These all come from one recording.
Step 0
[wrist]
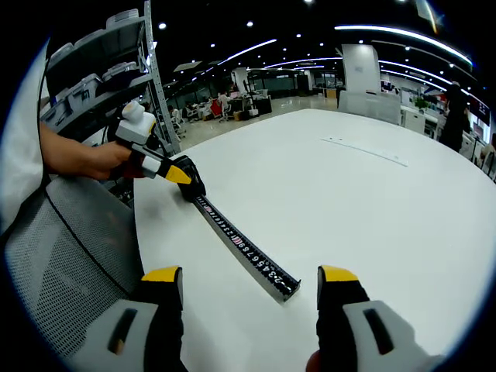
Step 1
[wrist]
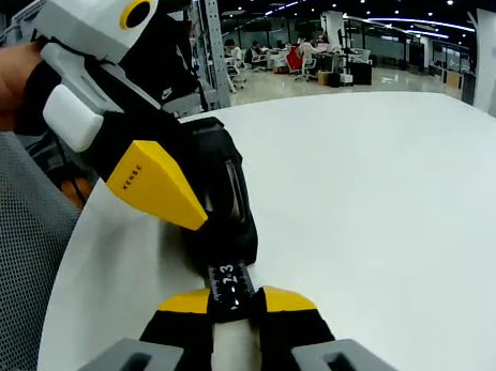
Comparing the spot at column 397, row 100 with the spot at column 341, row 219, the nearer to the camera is the spot at column 341, row 219.
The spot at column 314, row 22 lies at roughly 4.68 m from the camera.
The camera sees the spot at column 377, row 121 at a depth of 0.35 m.
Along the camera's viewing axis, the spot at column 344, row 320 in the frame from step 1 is 0.10 m out.
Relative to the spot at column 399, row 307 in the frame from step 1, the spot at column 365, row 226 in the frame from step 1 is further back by 0.06 m.
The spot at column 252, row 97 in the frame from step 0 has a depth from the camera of 4.32 m.
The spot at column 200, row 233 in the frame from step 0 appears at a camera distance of 0.25 m.
